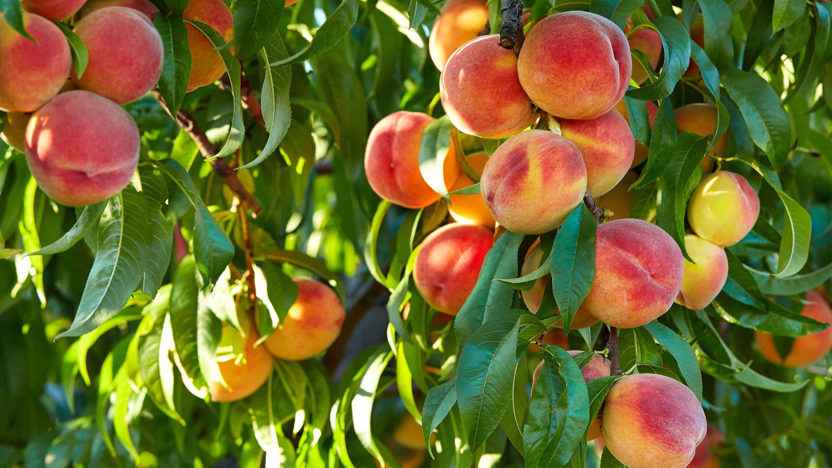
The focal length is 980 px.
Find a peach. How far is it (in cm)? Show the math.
Location: (82, 148)
Opposite edges: (32, 114), (129, 181)
Span in pixels = sqrt((129 - 32)^2 + (181 - 114)^2) = 118 px
Actual span ≈ 6.9 cm
Distance from the camera = focal length * actual span / span in pixels = 980 * 6.9 / 118 = 57.3 cm
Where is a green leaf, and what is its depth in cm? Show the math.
Location: (114, 261)
Opposite edges: (84, 333), (137, 192)
Span in pixels = sqrt((137 - 84)^2 + (333 - 192)^2) = 151 px
Actual span ≈ 10.5 cm
Distance from the camera = focal length * actual span / span in pixels = 980 * 10.5 / 151 = 68.1 cm
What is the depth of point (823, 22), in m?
0.968
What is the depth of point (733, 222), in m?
0.834
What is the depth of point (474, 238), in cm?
92.7
